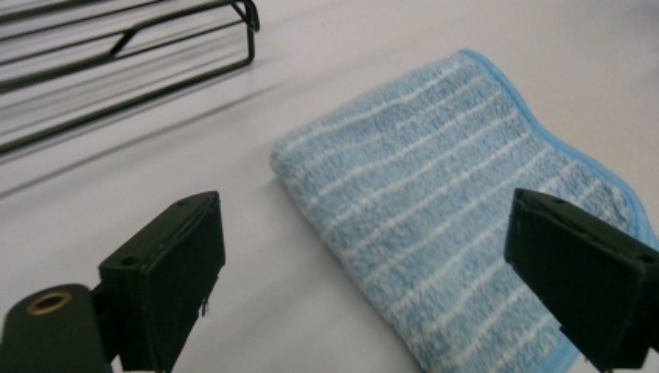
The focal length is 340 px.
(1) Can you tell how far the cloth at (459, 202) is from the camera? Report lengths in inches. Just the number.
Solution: 6.9
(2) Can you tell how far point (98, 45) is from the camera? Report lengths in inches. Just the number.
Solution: 8.6
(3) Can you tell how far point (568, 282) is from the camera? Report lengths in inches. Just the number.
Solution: 2.9
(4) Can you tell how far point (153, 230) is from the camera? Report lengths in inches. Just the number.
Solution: 2.8
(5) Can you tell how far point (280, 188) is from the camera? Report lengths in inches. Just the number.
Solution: 7.1
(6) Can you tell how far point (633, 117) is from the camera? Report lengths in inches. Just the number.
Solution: 9.3
